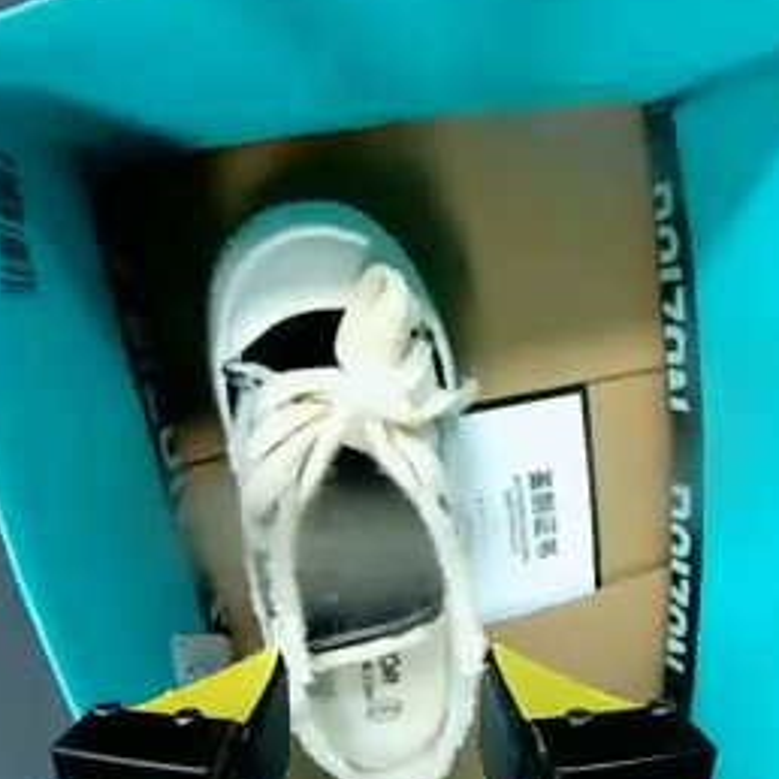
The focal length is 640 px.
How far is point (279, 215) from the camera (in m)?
0.231
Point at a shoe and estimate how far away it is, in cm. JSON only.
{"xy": [336, 384], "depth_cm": 21.3}
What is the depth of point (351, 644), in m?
0.212
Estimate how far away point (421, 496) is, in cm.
21.0
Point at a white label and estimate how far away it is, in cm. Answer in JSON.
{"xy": [523, 490], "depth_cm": 31.2}
